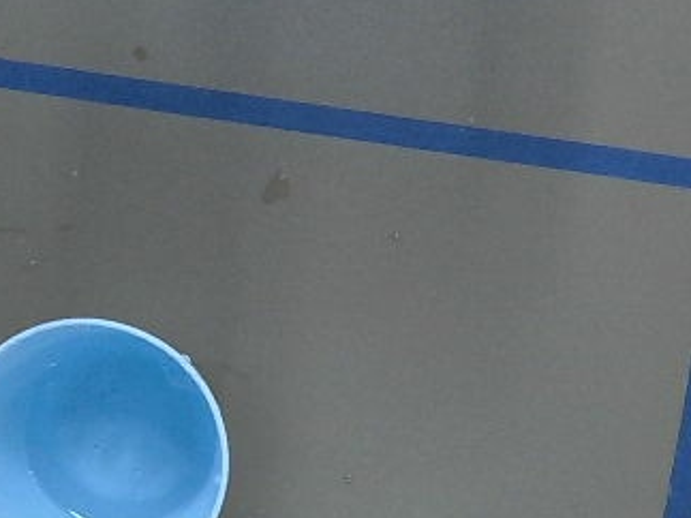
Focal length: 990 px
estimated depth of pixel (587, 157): 34.7 cm
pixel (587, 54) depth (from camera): 34.7 cm
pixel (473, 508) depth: 34.1 cm
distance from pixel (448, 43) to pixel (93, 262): 14.2 cm
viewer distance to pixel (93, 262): 33.7 cm
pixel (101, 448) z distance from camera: 32.7 cm
